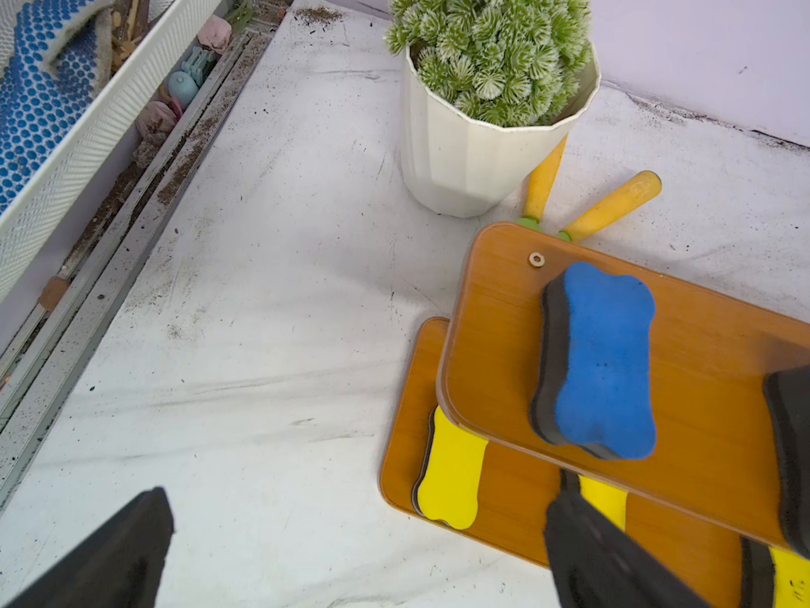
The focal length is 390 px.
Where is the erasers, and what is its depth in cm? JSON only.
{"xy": [598, 358], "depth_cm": 15.0}
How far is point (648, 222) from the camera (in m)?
0.38
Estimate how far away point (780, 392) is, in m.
0.17
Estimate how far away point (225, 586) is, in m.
0.25
